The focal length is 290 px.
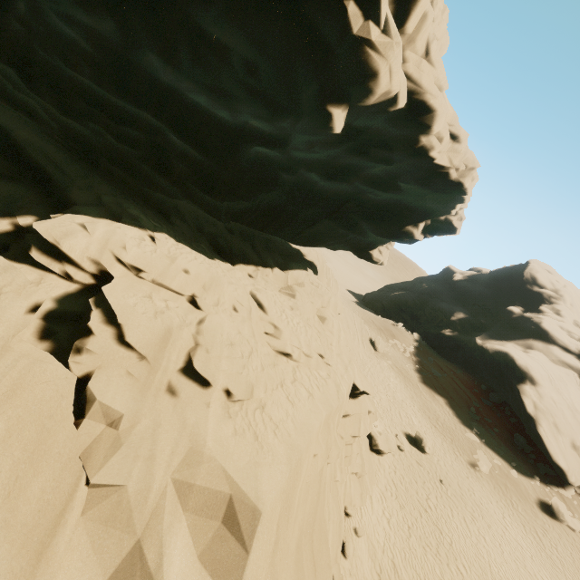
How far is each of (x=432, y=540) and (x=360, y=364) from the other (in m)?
14.0

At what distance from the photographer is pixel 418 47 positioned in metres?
7.54

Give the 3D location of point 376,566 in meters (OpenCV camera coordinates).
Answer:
(3.39, 10.84, 11.36)

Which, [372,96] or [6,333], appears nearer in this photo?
[6,333]

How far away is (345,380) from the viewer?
432 inches

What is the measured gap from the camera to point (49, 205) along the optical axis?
8.70m

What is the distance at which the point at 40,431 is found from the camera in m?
3.74

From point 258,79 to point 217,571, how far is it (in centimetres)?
880

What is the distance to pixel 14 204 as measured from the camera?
26.0 feet

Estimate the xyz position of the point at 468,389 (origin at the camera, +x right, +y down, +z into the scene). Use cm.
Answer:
(1930, 1076, 3144)

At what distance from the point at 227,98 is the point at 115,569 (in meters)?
9.10

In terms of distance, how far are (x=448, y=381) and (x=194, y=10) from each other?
3611cm

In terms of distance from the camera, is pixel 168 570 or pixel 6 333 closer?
pixel 6 333

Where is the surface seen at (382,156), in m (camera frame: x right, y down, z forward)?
(3.08, -4.43, 9.60)

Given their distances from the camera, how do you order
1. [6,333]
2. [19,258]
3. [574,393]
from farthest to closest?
[574,393], [19,258], [6,333]

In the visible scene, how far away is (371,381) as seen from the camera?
25203 millimetres

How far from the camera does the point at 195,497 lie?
15.8 feet

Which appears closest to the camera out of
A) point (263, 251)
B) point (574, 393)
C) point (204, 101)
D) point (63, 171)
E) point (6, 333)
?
point (6, 333)

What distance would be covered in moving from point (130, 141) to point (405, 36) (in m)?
8.19

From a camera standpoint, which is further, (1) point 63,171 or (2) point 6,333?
(1) point 63,171

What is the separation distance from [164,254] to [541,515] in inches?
1198

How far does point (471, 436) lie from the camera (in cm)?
2516

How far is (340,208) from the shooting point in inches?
553
